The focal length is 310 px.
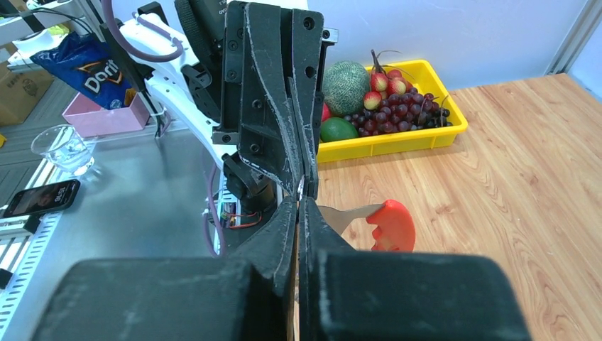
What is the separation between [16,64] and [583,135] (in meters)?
1.22

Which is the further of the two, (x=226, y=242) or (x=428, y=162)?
(x=428, y=162)

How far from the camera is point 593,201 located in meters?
0.51

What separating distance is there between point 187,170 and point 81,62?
31.6 centimetres

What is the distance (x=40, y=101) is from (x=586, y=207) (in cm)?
320.9

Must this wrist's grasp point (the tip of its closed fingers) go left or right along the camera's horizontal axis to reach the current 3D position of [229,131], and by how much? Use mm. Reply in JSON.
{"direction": "left", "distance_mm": 43}

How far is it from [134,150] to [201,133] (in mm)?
353

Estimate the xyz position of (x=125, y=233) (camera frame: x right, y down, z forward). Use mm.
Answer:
(-333, 124, 583)

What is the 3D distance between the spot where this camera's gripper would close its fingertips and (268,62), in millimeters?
88

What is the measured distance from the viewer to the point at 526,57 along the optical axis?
0.75 metres

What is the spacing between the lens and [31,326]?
0.49 metres

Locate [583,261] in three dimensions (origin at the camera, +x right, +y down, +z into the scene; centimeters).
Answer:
(43.1, 13.9, 45.7)

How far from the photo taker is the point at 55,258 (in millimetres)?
565

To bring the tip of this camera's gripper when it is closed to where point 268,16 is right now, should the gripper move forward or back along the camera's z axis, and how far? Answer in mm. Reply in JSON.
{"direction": "forward", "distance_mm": 33}

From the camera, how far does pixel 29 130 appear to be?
216.0 cm

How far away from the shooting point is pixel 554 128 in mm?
625

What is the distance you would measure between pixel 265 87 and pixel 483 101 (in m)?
0.70

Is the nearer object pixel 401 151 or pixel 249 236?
pixel 249 236

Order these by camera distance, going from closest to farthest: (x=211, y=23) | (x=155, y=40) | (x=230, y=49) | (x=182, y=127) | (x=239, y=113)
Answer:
1. (x=230, y=49)
2. (x=239, y=113)
3. (x=211, y=23)
4. (x=155, y=40)
5. (x=182, y=127)

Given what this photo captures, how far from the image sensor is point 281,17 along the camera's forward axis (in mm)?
187

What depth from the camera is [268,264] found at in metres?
0.07

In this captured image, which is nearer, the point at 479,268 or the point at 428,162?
the point at 479,268

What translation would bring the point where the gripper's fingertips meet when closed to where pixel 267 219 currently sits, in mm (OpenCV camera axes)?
(-50, 75, 416)

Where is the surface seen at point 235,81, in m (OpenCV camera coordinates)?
(-0.042, -0.059, 0.205)

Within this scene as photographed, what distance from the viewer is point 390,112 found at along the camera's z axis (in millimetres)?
590

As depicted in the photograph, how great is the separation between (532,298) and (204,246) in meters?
0.52

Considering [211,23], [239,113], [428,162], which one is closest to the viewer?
[239,113]
